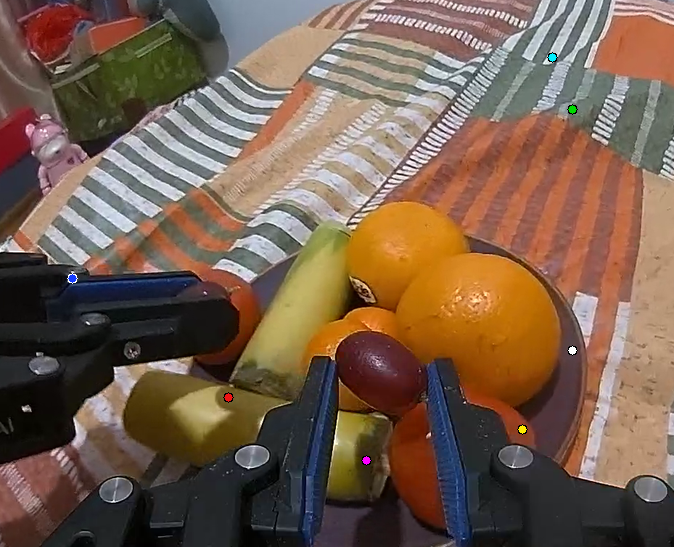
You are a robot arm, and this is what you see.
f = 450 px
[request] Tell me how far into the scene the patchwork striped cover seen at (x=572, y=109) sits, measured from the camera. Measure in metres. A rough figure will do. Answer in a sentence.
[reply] The camera is 0.31 metres from the patchwork striped cover seen at (x=572, y=109).
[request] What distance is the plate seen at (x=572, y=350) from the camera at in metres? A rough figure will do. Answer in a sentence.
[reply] It's 0.17 metres away.
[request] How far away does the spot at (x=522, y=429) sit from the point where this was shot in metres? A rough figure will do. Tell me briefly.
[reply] Looks like 0.13 metres.
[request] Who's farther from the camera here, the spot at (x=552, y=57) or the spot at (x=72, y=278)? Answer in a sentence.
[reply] The spot at (x=552, y=57) is the more distant one.
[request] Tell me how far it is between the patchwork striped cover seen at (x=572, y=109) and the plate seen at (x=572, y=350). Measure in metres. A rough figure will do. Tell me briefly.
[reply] Roughly 0.24 metres in a straight line.
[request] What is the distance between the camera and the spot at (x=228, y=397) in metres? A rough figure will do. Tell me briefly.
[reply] Around 0.17 metres.
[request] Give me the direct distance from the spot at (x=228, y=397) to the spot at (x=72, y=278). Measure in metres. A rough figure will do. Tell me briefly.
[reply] ~0.08 metres
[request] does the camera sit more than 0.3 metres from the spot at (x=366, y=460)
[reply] no
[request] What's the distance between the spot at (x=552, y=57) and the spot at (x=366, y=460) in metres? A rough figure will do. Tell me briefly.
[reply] approx 0.44 metres
